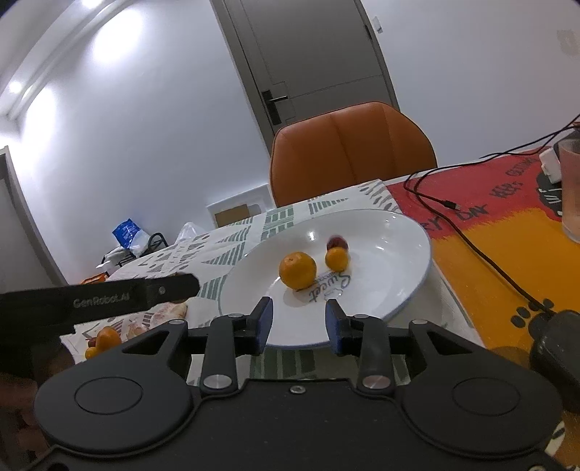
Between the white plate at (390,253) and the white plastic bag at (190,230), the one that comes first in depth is the white plate.
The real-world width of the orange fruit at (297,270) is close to 37 mm.
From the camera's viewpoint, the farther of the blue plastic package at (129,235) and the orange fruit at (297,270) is the blue plastic package.
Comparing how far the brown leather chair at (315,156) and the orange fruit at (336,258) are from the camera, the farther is the brown leather chair.
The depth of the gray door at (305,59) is 1398 mm.
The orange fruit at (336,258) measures 24 mm across.
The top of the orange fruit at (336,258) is 32 mm above the table.
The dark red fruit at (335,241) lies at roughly 293 mm from the camera.
